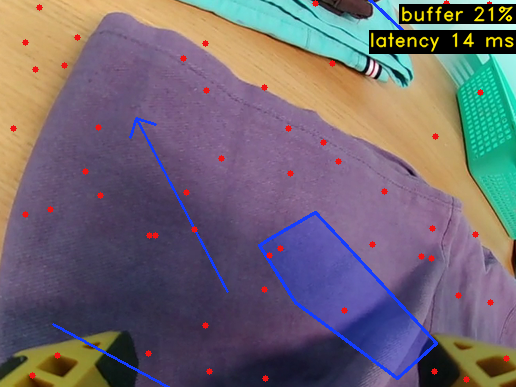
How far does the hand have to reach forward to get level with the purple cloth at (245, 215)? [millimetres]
87 mm.
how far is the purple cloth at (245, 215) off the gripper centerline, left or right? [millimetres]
Left 20 mm.
